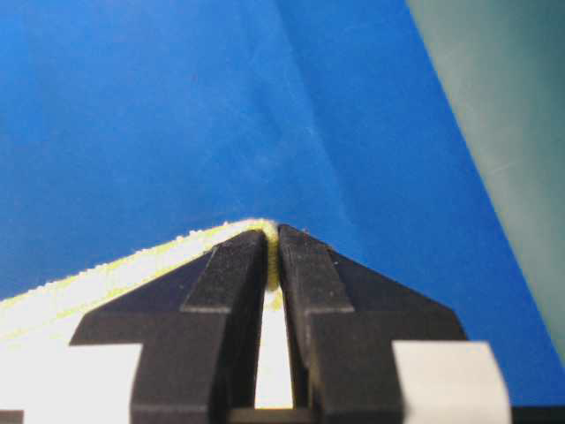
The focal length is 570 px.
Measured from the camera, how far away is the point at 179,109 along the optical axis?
29.9 cm

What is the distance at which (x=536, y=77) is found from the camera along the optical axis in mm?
321

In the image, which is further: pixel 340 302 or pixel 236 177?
pixel 236 177

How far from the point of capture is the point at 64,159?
284 millimetres

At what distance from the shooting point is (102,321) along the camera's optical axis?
8.1 centimetres

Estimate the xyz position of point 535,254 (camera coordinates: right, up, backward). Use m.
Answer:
(0.132, -0.018, -0.296)

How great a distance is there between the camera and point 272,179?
294 millimetres

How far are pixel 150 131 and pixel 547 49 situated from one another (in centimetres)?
22.7

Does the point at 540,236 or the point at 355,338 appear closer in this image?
the point at 355,338

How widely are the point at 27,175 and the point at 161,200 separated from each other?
0.214 feet

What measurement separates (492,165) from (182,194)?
165 mm

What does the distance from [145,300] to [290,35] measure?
0.262 metres

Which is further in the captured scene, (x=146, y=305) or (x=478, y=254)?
(x=478, y=254)

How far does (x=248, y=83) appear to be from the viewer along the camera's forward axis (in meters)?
0.309

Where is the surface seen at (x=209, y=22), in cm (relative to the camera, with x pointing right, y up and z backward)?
(-3.9, 11.0, -31.9)

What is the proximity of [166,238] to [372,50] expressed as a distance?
15.9 centimetres

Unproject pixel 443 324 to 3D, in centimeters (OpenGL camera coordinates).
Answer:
(2.3, -1.5, -8.2)

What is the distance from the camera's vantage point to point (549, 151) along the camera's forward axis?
0.309 m

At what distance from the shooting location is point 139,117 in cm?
29.5

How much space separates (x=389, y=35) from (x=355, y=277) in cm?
26.2

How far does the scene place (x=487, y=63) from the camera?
0.325 m
